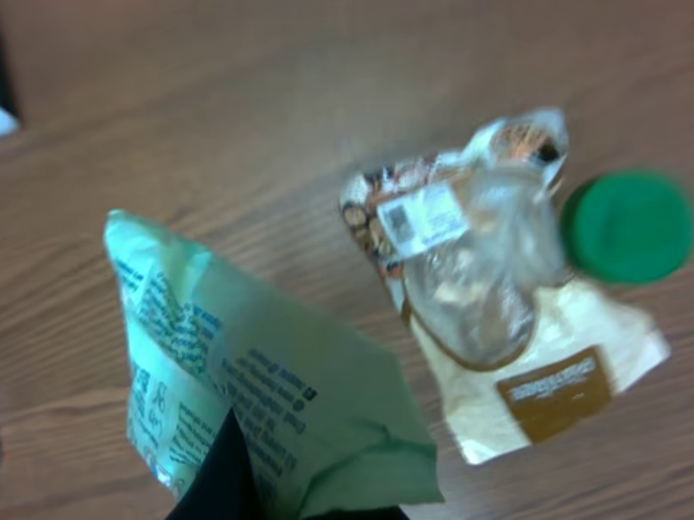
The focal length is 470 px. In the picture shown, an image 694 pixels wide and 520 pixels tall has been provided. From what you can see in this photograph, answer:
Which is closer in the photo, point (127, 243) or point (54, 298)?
point (127, 243)

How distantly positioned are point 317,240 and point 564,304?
0.171m

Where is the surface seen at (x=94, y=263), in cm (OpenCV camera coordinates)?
(-20.1, 0.3, 35.6)

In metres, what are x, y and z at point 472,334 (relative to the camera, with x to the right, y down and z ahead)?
(0.084, 0.051, 0.328)

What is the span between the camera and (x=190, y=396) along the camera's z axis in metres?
0.091

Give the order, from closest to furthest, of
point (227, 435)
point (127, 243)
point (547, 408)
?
point (227, 435), point (127, 243), point (547, 408)

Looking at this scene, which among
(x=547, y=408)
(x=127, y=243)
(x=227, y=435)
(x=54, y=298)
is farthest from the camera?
(x=54, y=298)

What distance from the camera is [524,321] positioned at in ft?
1.013

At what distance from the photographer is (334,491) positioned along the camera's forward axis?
2.46 inches

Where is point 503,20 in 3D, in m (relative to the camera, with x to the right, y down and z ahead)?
(0.117, -0.180, 0.362)

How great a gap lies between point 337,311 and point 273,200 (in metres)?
0.098

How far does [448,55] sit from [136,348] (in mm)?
336

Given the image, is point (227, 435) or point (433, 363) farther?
point (433, 363)

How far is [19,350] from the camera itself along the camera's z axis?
35.5 cm

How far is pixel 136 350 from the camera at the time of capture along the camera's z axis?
0.339ft

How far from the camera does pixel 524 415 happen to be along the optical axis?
330mm

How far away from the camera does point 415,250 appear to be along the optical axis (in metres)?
0.320

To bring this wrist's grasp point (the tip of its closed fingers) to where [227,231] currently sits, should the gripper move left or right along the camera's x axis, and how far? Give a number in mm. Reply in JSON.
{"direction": "left", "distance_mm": 84}

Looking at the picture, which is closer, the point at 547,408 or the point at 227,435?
the point at 227,435

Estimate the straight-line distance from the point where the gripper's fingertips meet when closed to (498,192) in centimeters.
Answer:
23.9

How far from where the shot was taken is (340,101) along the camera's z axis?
0.361 meters

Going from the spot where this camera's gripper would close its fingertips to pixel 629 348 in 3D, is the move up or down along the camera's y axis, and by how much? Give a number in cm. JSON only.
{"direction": "down", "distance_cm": 2.2}

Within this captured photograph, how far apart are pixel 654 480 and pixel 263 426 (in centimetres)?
38.5

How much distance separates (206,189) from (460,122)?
20.1 centimetres

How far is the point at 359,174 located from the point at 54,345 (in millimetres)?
278

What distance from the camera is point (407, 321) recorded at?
349 millimetres

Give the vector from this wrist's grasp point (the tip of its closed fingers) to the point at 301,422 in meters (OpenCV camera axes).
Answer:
(0.002, -0.010, -0.023)
